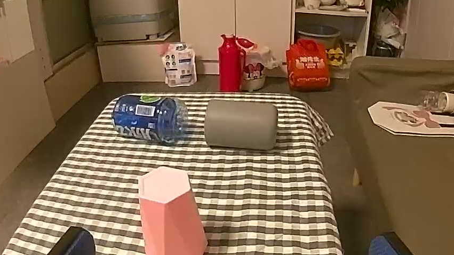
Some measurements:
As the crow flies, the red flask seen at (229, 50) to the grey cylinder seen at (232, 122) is 124.8 cm.
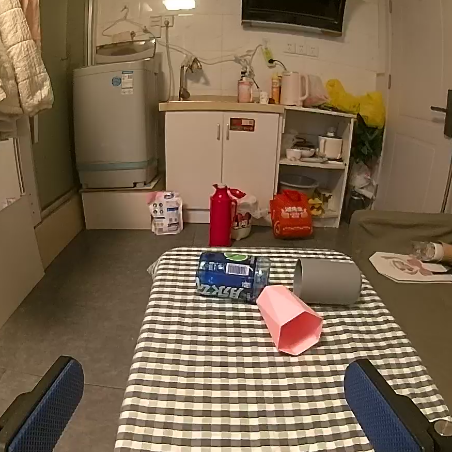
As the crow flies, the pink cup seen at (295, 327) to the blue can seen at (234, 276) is 12.4 cm.
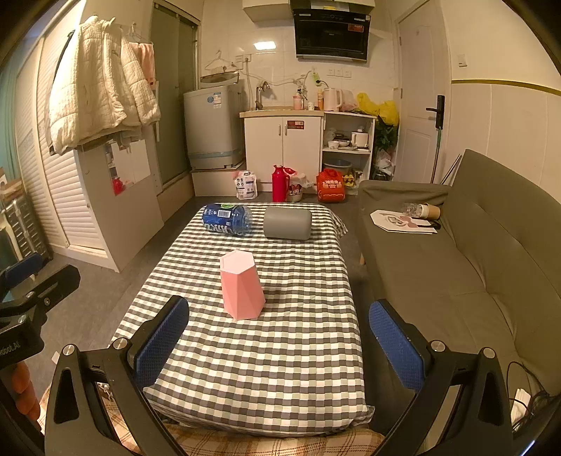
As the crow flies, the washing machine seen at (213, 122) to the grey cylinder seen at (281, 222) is 166.8 cm.
